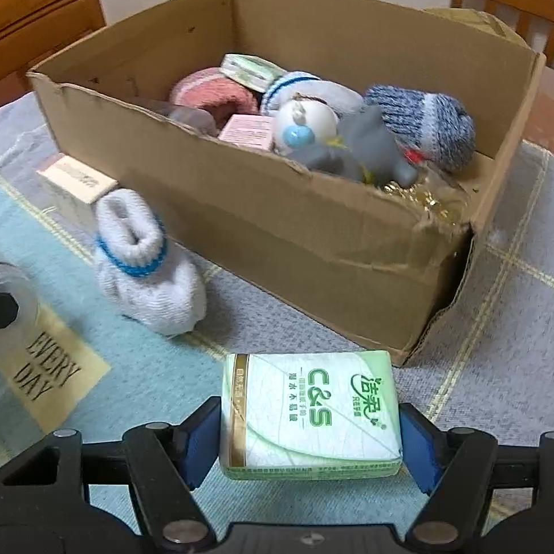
The vertical direction in the picture that takes the cardboard box at (355, 257) to the green tissue pack is down.
In this shot, the vertical image direction of the grey soft toy with respect to the cardboard box at (355, 257) is up.
In order to be centred horizontally, the grey soft toy would have to be shifted to the left.
